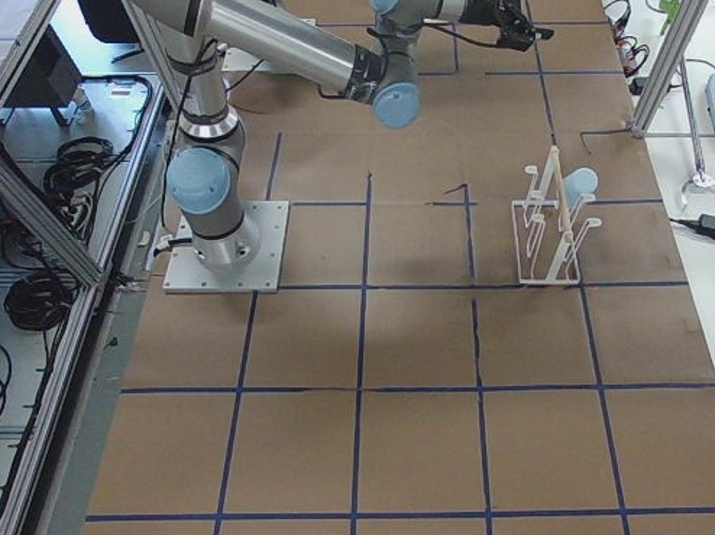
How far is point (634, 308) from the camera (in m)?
1.147
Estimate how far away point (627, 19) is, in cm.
170.8
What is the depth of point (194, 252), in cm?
120.0
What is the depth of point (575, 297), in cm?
116.2
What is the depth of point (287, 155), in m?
1.386
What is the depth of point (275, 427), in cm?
102.9
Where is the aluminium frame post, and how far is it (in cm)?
(694, 3), 110.2 cm
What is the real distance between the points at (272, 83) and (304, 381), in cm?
91.8
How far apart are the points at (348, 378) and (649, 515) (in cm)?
60.7
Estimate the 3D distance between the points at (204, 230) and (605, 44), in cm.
130.2
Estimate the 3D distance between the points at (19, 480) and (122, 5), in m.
1.393
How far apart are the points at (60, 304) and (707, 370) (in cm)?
202.7
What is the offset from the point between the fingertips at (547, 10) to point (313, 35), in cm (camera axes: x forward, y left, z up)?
-17.5, 39.0, -13.5
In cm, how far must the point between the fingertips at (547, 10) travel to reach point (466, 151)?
45.0
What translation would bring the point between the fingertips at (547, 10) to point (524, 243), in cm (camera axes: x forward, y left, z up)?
26.6, -1.3, -38.6
